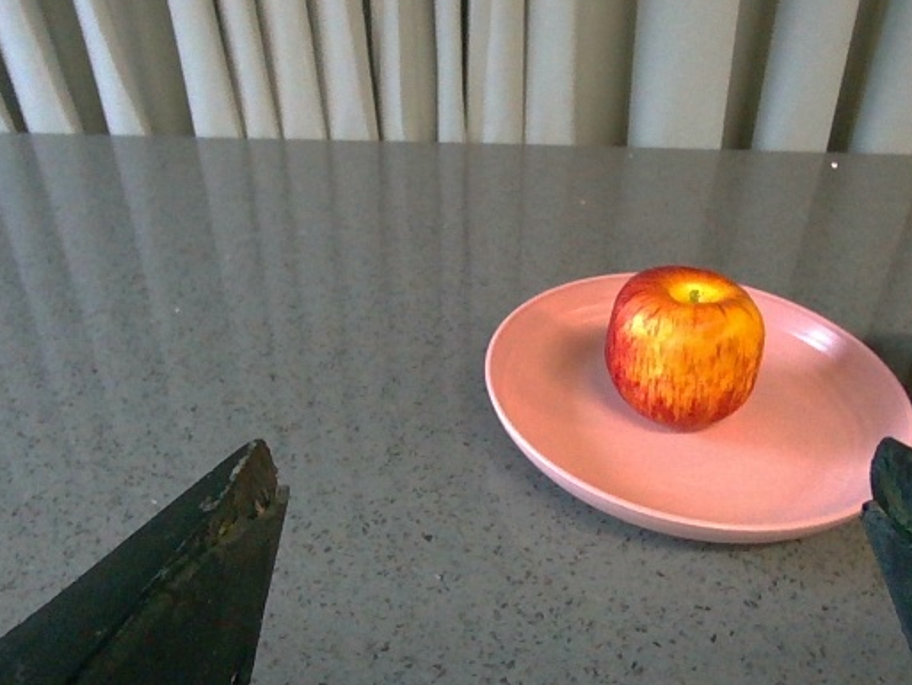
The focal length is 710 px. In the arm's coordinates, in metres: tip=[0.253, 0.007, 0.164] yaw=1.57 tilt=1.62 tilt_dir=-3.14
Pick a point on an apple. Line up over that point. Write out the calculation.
Apple: at (681, 346)
Spot straight below the gripper: below the picture
Error right in the picture: about 0.072 m
Error up in the picture: about 0.178 m
Picture right, in the arm's axes = (cos(yaw), sin(yaw)) = (cos(1.57), sin(1.57)) = (0.001, 1.000)
Picture up, in the arm's axes = (-sin(yaw), cos(yaw)) = (-1.000, 0.001)
Move = error right * picture right + error up * picture up = 0.072 * (0.001, 1.000) + 0.178 * (-1.000, 0.001) = (-0.178, 0.072) m
Target = tip + move = (0.253, 0.007) + (-0.178, 0.072) = (0.075, 0.079) m
Length of the move = sqrt((-0.178)^2 + 0.072^2) = 0.192 m
Lined up before the move (within 0.02 m)? 0.192 >= 0.02, so no
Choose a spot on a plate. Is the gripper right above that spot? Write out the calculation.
Plate: at (765, 475)
Spot straight below the gripper: below the picture
Error right in the picture: about 0.113 m
Error up in the picture: about 0.158 m
Picture right, in the arm's axes = (cos(yaw), sin(yaw)) = (cos(1.57), sin(1.57)) = (0.001, 1.000)
Picture up, in the arm's axes = (-sin(yaw), cos(yaw)) = (-1.000, 0.001)
Move = error right * picture right + error up * picture up = 0.113 * (0.001, 1.000) + 0.158 * (-1.000, 0.001) = (-0.158, 0.113) m
Target = tip + move = (0.253, 0.007) + (-0.158, 0.113) = (0.095, 0.120) m
Length of the move = sqrt((-0.158)^2 + 0.113^2) = 0.194 m
Lined up (within 0.02 m)? 0.194 >= 0.02, so no
